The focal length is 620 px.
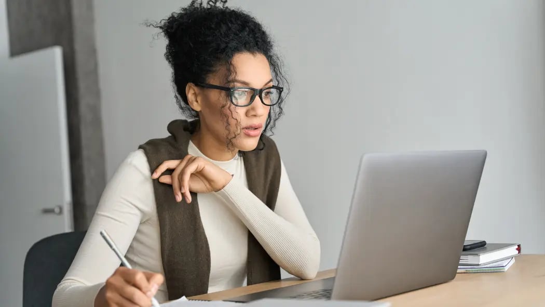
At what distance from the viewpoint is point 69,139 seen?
3.86 m

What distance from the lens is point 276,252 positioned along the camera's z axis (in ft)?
5.19

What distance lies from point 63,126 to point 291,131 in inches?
56.4

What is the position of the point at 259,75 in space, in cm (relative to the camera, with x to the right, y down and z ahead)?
(-3, -20, 159)

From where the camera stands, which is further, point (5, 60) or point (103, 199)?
point (5, 60)

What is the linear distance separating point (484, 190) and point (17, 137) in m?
2.82

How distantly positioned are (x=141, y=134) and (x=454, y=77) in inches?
74.7

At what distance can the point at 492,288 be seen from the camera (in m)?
1.18

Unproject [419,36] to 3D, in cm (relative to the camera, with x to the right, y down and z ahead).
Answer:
(60, -48, 255)

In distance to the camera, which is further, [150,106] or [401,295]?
[150,106]

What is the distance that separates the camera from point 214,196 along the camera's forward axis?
165 cm

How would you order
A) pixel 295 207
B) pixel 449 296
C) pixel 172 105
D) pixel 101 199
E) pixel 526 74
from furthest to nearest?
pixel 172 105
pixel 526 74
pixel 295 207
pixel 101 199
pixel 449 296

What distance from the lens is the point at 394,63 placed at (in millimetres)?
2629

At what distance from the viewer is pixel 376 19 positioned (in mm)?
2680

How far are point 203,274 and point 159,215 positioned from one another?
182 mm

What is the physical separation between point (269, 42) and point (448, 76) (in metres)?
1.03

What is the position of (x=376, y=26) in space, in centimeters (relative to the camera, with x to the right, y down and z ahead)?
(45, -54, 268)

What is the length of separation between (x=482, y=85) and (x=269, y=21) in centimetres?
111

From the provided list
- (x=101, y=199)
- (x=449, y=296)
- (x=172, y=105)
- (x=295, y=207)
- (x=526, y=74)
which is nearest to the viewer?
(x=449, y=296)

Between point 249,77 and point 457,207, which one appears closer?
point 457,207

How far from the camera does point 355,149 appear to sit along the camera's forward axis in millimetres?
2766

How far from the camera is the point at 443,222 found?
43.7 inches

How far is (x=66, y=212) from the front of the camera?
3561mm
